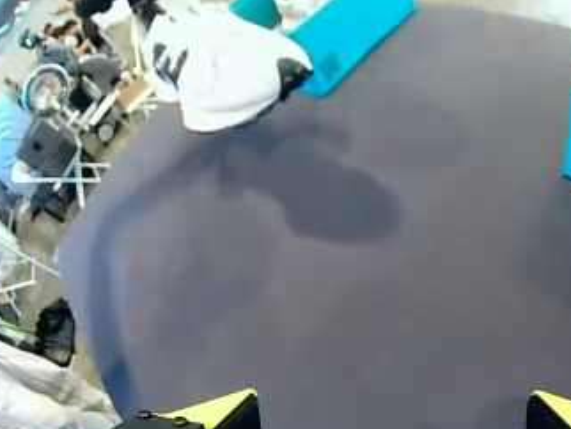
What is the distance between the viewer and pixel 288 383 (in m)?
0.40

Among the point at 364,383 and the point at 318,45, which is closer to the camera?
the point at 364,383

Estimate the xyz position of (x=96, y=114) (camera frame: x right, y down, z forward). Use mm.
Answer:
(-1270, -663, 2164)

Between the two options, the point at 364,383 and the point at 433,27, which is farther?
the point at 433,27

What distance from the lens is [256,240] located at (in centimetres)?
53.6

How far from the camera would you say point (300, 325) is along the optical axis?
1.411 ft

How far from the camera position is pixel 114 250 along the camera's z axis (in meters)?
0.75

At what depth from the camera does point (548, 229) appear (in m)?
0.33

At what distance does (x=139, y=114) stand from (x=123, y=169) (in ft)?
7.80

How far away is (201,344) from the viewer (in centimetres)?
49.7

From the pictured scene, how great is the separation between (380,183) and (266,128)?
0.27 metres

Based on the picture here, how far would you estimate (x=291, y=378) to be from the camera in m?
0.40

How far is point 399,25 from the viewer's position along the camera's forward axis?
2.148 ft

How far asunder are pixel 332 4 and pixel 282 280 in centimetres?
44.1

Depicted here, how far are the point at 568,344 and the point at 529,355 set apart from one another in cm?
4.2

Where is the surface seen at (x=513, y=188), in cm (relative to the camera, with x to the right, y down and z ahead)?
(25.9, -3.6, 37.3)

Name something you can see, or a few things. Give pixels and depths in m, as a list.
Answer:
- sneaker (220,66): 0.303 m

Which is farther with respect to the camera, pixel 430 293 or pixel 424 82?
pixel 424 82
